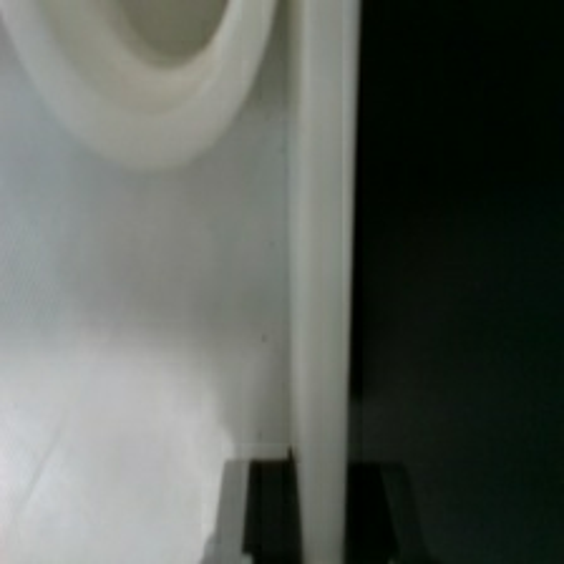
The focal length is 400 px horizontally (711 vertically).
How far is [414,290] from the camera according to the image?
120 mm

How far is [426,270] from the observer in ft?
0.391

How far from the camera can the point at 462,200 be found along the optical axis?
0.381 ft

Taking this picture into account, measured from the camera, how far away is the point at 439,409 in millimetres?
127

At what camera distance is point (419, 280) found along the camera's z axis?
11.9cm

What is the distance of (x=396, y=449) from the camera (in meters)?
0.128
